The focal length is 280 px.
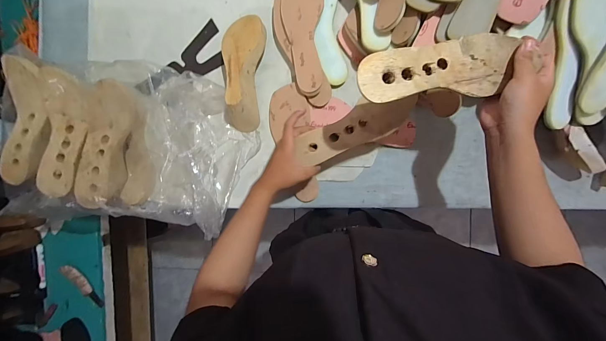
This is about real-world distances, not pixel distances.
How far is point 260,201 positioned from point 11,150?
0.474 m

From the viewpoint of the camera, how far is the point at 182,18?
0.611 meters

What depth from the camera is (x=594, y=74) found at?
438mm

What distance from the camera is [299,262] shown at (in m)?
0.283

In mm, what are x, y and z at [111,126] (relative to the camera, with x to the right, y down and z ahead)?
(-352, -81, 521)

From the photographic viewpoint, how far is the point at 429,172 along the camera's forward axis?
1.910 feet

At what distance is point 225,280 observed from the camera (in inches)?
15.55

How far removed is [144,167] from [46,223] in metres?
0.428

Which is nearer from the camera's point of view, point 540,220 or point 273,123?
point 540,220

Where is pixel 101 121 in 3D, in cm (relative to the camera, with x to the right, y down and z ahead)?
(-36.8, -8.9, 51.8)

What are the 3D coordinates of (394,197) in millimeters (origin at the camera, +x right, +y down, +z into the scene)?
(185, 55, 574)

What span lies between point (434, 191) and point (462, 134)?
0.126 metres

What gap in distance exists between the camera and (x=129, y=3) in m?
0.610

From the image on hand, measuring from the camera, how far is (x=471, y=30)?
1.475ft

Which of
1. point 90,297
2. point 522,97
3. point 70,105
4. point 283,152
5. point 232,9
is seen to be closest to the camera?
point 522,97

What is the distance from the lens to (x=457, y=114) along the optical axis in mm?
575

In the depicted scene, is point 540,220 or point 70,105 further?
point 70,105

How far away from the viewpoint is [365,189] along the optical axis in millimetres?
580

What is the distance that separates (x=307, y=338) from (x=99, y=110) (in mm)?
530

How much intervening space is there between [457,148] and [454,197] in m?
0.097

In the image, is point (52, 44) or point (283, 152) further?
point (52, 44)

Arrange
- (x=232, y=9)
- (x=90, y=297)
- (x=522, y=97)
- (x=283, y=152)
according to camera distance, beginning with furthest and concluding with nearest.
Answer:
(x=90, y=297) → (x=232, y=9) → (x=283, y=152) → (x=522, y=97)

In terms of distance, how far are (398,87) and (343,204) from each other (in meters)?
0.298
